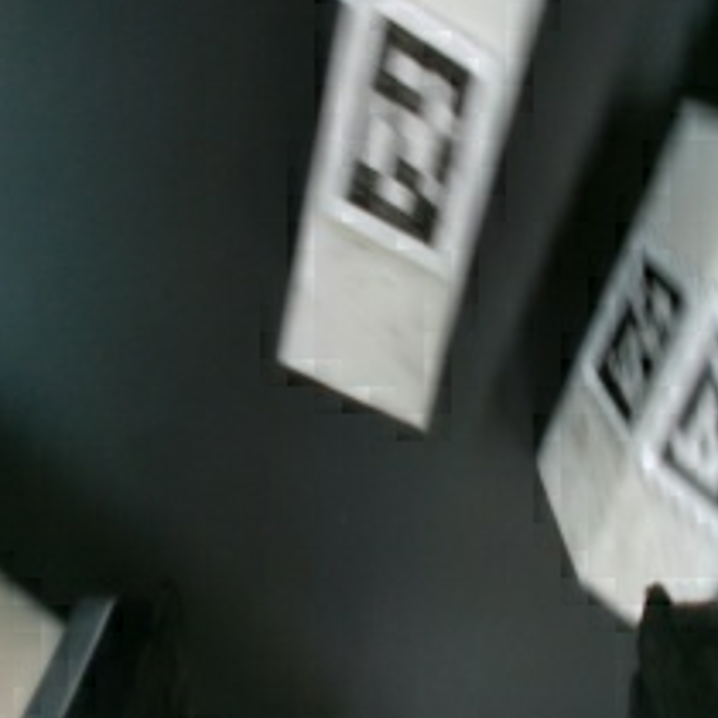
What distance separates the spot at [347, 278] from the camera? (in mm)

105 millimetres

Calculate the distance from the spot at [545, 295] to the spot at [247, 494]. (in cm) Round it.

8 centimetres

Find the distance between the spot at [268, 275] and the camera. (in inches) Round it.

5 inches

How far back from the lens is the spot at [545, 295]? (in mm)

138 millimetres

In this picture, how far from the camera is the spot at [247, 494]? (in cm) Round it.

15 centimetres

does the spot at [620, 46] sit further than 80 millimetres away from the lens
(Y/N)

Y

